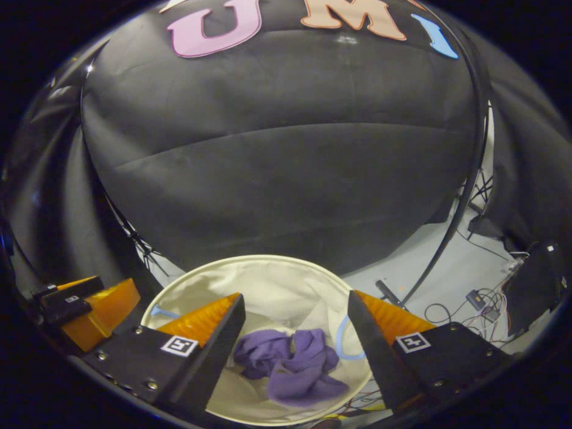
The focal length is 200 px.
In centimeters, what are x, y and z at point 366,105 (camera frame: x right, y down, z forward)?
(20.5, -32.2, 40.4)

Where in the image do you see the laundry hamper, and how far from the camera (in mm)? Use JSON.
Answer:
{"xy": [269, 271], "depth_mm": 371}

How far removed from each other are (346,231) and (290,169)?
315 mm

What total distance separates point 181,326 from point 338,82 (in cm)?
57.0

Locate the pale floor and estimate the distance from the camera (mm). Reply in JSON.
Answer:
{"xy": [453, 267], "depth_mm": 651}

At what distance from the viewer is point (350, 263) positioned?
0.762 m

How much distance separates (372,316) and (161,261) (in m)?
1.110

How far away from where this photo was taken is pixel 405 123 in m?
0.421

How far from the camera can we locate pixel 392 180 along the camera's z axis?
0.531 m

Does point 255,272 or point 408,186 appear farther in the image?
point 408,186

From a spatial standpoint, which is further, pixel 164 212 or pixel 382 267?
pixel 382 267

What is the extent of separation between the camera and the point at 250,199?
1.736 feet

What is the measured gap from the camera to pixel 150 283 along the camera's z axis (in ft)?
1.836

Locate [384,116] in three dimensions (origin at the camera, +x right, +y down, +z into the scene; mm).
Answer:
(260, -302, 416)

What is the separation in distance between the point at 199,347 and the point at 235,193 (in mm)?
475

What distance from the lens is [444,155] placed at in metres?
0.475

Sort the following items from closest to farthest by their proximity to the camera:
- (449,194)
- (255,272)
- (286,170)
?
(255,272) < (286,170) < (449,194)

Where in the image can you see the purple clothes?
(289,363)

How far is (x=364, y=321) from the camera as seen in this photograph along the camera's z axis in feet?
0.337

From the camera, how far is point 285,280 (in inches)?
14.75
